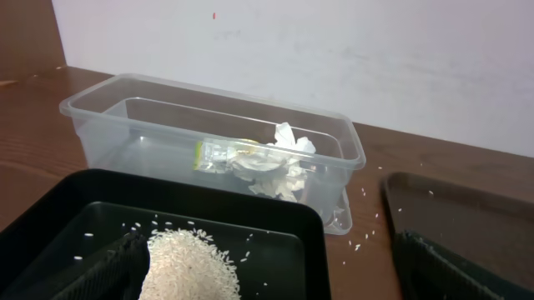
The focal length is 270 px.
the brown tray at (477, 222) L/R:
Right
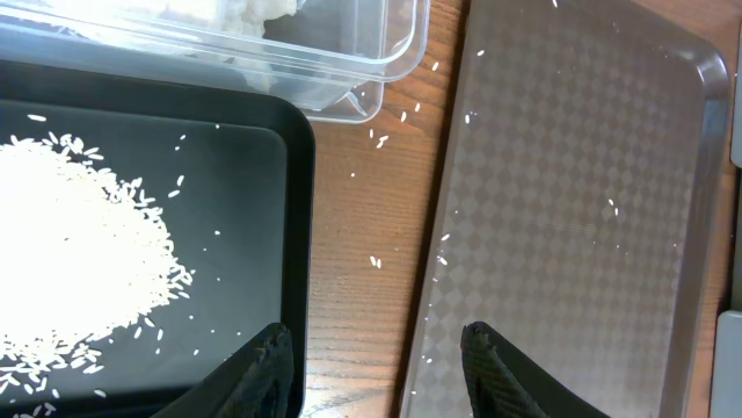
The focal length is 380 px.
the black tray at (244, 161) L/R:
Left
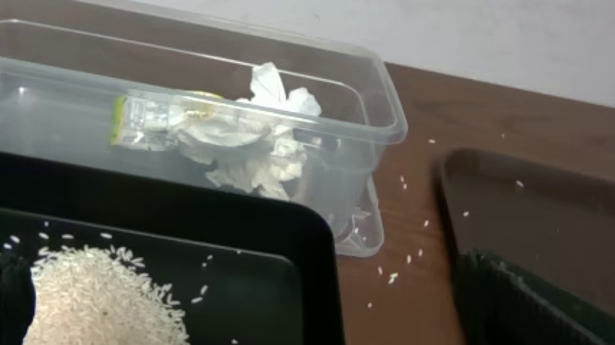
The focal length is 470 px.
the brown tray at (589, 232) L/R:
Right
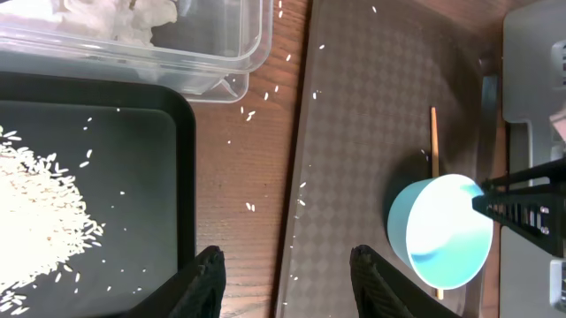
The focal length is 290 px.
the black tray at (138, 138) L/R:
Left
